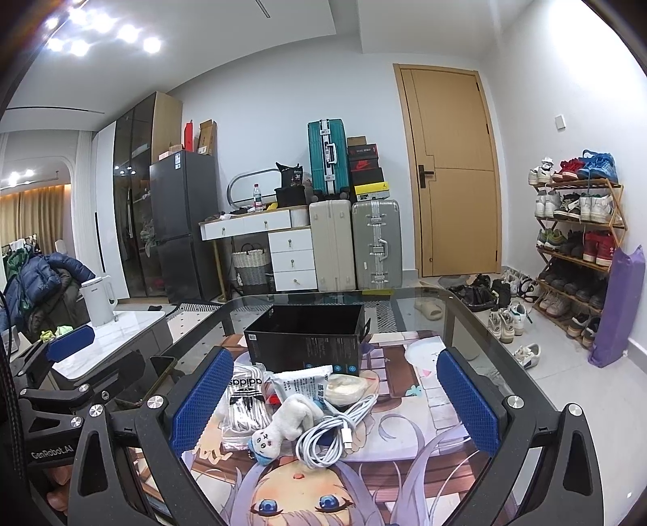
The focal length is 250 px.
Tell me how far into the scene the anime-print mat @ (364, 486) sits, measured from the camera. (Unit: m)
0.172 meters
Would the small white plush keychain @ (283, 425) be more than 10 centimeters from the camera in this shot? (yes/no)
Yes
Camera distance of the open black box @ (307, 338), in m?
0.339 meters
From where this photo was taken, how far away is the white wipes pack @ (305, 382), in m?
0.251 meters
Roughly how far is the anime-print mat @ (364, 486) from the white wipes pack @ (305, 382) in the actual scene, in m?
0.128 meters
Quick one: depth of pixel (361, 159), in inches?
69.0 inches
